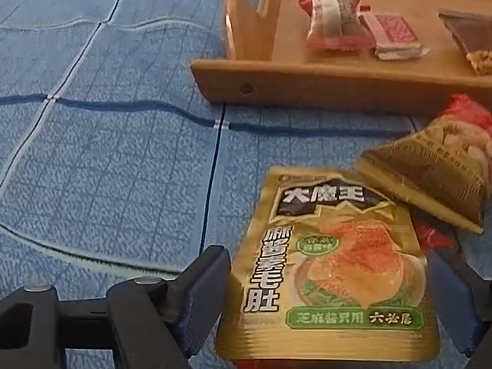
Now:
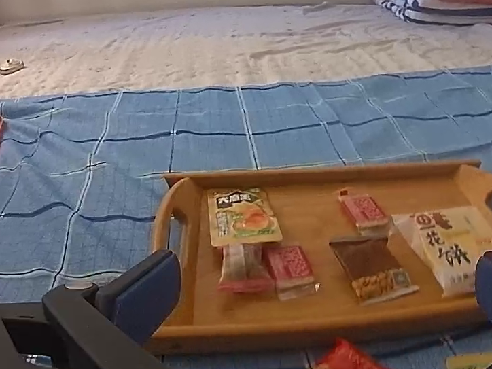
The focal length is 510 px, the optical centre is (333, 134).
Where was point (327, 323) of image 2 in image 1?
[445, 80]
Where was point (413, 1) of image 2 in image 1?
out of view
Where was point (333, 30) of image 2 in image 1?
out of view
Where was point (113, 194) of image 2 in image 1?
out of view
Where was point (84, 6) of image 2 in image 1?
out of view
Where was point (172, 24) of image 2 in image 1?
out of view
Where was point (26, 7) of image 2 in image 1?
out of view
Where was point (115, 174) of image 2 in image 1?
out of view
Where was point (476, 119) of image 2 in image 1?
out of view
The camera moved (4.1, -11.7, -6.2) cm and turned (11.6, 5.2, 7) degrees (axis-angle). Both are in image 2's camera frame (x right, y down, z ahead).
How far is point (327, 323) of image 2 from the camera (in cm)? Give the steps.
Match in image 1: (445, 80)
Lens distortion: too large to triangulate
Depth by eye ≈ 35.5 cm
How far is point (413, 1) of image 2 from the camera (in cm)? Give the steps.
Match in image 1: out of view, so can't triangulate
Depth by eye ≈ 145.4 cm
